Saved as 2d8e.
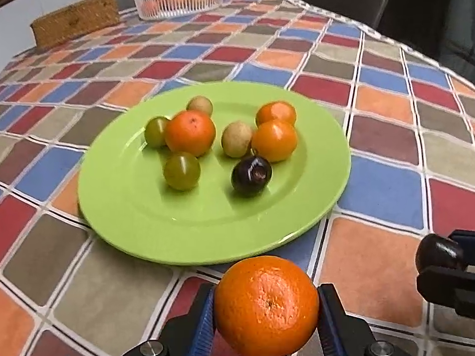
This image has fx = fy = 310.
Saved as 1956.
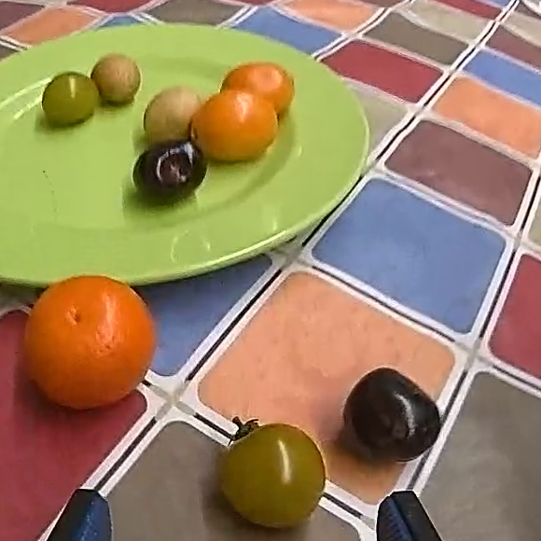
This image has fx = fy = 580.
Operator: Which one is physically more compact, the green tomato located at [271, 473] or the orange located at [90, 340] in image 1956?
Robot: green tomato
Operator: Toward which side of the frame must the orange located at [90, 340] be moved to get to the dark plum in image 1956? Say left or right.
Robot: right
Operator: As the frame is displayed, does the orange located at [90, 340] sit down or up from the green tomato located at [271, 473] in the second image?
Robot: up
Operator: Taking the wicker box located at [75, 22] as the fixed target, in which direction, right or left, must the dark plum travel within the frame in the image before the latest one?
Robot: left
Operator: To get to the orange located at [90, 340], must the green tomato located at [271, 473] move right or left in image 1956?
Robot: left
